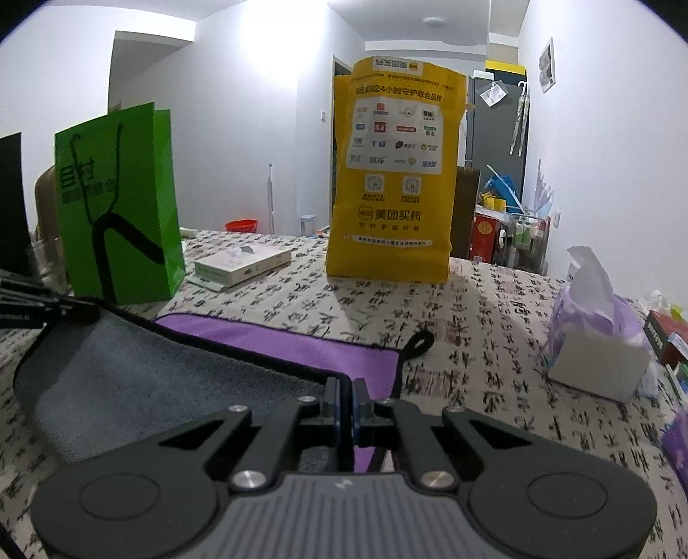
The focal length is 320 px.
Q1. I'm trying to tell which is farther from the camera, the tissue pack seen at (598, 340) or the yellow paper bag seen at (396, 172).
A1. the yellow paper bag

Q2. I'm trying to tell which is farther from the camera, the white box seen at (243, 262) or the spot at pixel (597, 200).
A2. the spot at pixel (597, 200)

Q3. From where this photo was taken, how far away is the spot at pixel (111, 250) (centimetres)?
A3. 34.3 centimetres

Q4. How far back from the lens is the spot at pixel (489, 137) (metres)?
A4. 2.339 metres

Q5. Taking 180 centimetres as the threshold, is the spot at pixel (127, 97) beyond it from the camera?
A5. yes

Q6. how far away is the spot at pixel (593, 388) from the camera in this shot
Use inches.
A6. 9.0 inches

